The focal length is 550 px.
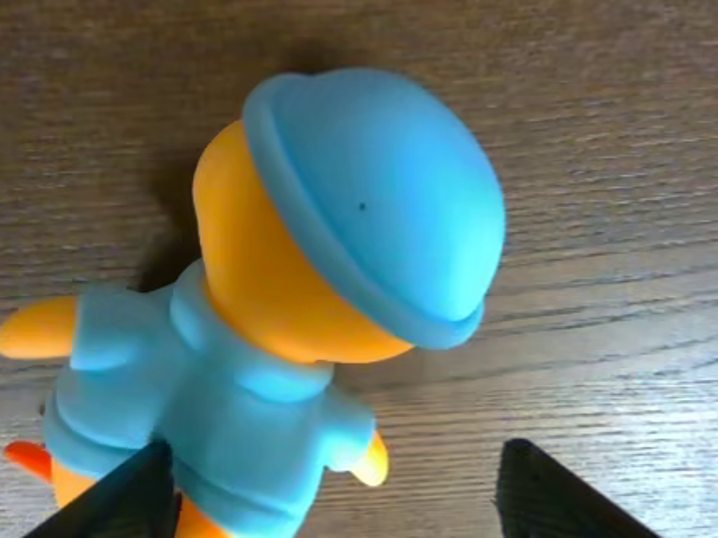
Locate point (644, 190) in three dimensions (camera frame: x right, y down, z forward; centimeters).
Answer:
(7.1, -2.0, 13.8)

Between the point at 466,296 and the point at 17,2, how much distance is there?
0.389ft

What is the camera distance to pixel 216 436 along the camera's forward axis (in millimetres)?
98

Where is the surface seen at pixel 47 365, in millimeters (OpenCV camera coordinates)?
(-80, 25, 136)

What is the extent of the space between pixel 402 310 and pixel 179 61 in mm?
82

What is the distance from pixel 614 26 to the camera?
13.0cm

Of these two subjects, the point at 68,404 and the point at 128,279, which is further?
the point at 128,279

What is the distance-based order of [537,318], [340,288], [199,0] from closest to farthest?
[340,288] → [199,0] → [537,318]

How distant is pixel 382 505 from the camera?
0.151 metres

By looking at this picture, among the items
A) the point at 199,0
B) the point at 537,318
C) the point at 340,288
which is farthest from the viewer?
the point at 537,318

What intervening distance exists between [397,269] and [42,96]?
0.097 meters

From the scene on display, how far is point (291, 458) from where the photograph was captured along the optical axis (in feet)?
0.338

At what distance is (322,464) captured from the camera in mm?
111

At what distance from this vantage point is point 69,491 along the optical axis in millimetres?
103

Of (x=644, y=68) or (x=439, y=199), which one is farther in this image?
(x=644, y=68)

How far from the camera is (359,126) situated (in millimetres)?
87

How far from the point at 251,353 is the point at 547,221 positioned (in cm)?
8.2

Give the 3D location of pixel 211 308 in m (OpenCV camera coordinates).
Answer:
(-0.027, 0.007, 0.100)

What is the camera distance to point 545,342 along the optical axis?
144 mm

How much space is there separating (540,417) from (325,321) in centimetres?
8.4

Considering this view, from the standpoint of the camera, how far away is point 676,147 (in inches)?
5.39

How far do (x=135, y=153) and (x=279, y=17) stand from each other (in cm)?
4.6

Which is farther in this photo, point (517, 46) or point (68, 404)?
point (517, 46)
